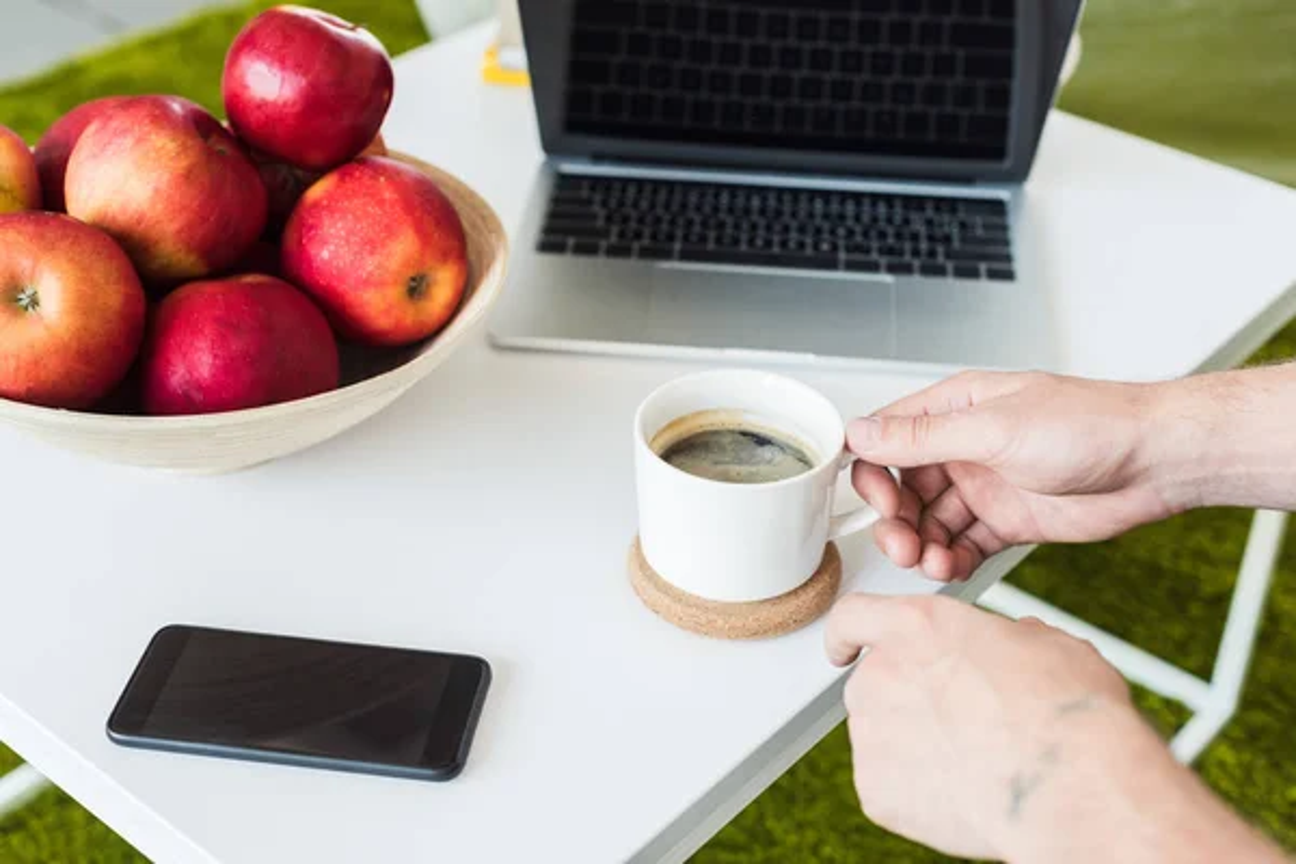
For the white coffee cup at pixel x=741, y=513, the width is 9.2 cm.
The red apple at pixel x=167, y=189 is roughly 8.5 cm across.
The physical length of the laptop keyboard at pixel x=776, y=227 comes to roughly 24.5 cm.
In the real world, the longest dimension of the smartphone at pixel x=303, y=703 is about 13.8 cm.
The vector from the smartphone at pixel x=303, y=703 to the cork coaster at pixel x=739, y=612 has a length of 17.6 cm.
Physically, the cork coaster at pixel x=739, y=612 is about 7.7 cm in length.
